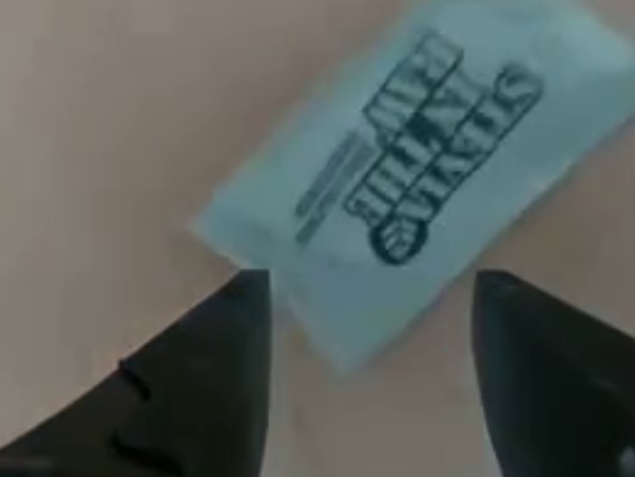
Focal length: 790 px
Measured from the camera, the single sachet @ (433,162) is 118 millimetres away.
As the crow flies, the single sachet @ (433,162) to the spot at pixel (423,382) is 35 millimetres.
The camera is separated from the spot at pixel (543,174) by 117 millimetres.
